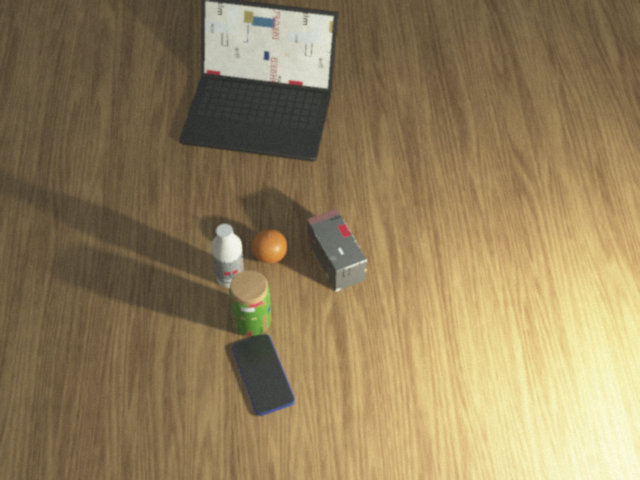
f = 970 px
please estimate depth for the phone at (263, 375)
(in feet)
5.8 feet

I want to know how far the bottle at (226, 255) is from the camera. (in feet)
5.9 feet

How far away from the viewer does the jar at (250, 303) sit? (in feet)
5.7 feet

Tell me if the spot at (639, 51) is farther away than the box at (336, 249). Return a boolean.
true

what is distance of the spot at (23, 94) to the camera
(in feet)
7.2 feet

